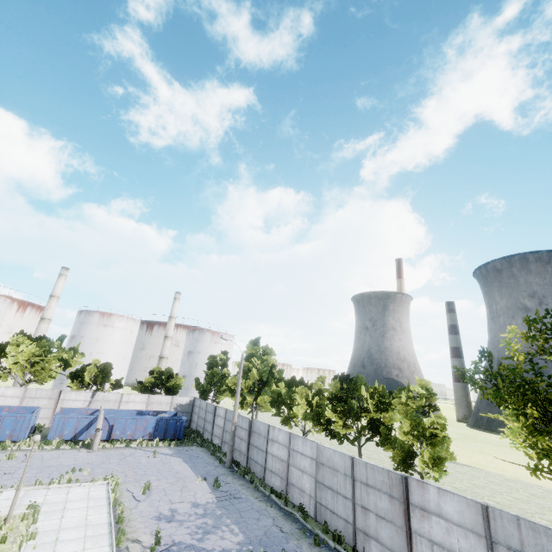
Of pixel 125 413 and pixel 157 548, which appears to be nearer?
pixel 157 548

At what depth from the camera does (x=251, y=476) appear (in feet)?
65.5

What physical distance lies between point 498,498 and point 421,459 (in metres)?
12.8

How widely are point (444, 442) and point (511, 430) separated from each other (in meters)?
9.65

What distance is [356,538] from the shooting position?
12789mm

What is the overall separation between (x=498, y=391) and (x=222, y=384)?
35239 millimetres

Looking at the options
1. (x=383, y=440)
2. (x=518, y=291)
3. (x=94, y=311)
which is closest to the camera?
(x=383, y=440)

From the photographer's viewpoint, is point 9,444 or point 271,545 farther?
point 9,444

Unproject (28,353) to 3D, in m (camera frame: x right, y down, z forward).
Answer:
(-28.02, 8.72, 31.19)

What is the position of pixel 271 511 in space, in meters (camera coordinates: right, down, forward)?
(-0.27, 13.39, 15.72)

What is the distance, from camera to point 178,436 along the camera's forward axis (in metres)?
29.1

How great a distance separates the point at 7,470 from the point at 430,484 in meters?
24.5

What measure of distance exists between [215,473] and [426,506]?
15.7 metres

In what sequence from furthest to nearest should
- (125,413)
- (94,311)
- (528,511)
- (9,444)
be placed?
(94,311)
(125,413)
(9,444)
(528,511)

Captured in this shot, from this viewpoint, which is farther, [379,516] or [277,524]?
[277,524]

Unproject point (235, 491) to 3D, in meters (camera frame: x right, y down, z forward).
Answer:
(-2.65, 13.90, 17.83)

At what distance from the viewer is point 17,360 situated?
105 feet

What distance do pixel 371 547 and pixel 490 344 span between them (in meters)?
84.6

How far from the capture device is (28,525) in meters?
11.9

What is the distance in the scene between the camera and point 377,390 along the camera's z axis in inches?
806

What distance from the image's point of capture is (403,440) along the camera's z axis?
16.4 m

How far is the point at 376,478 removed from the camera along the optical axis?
41.3 ft

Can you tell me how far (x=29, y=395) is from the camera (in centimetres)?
2916
